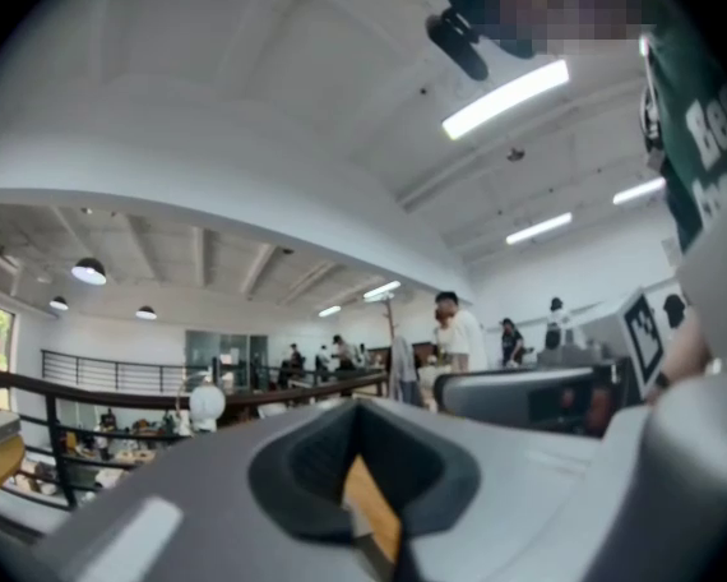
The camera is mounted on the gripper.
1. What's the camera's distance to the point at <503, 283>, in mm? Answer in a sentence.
Measured from the camera, the point at <503, 283> is 4173 millimetres away.
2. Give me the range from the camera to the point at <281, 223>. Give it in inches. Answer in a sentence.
In this image, the depth of the point at <281, 223> is roughly 55.1 inches.
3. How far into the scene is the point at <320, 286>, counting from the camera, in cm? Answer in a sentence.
From the lens, the point at <320, 286> is about 554.2 centimetres away.
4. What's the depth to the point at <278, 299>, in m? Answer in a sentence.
The distance between the lens and the point at <278, 299> is 5.984 metres.
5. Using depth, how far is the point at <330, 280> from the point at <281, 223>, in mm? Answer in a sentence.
In the real scene, the point at <330, 280> and the point at <281, 223> are separated by 3829 millimetres, point to point.
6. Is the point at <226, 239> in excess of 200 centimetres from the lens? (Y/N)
Y
